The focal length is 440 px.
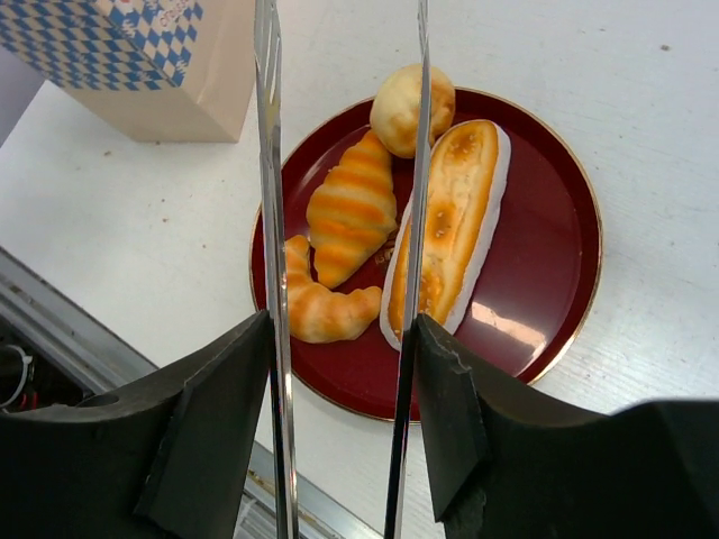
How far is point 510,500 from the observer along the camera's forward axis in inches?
2.42

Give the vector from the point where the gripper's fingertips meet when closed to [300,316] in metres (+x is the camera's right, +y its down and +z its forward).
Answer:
(-0.043, 0.017, 0.218)

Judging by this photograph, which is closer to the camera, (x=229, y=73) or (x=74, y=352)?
(x=229, y=73)

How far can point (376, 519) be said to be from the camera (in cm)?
35.5

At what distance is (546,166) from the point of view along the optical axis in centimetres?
38.5

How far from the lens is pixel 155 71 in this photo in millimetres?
377

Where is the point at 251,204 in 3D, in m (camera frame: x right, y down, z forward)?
(-0.115, -0.075, 0.465)

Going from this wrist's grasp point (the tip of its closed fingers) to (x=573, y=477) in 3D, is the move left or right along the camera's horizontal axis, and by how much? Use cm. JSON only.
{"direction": "right", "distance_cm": 2.9}

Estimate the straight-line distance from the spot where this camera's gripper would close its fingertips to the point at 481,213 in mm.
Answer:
231

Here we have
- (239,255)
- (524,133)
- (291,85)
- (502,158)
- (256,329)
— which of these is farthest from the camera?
(291,85)

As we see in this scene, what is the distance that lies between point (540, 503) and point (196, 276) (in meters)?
0.453

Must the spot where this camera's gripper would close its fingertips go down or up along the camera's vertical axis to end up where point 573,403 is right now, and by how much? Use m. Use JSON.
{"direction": "down", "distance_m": 0.082}

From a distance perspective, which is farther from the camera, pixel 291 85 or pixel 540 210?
pixel 291 85

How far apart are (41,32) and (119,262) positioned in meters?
0.232

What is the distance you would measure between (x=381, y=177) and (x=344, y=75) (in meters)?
0.157

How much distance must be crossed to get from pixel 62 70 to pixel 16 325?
311mm

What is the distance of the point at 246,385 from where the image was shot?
4.63 inches

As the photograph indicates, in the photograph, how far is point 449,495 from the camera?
0.300 feet

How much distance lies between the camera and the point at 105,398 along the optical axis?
0.264ft

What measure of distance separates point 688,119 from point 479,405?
414mm

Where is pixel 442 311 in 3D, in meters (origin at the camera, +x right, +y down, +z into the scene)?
(0.064, 0.027, 0.341)

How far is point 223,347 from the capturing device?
0.109 m

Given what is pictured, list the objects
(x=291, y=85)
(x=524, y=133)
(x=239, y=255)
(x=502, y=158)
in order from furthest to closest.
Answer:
(x=291, y=85) > (x=239, y=255) > (x=524, y=133) > (x=502, y=158)

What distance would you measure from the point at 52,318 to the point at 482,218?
0.498 metres

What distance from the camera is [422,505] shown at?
1.142 feet

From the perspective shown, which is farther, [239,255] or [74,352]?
[74,352]

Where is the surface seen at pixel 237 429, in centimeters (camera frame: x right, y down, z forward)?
(-3.1, 3.8, 11.0)
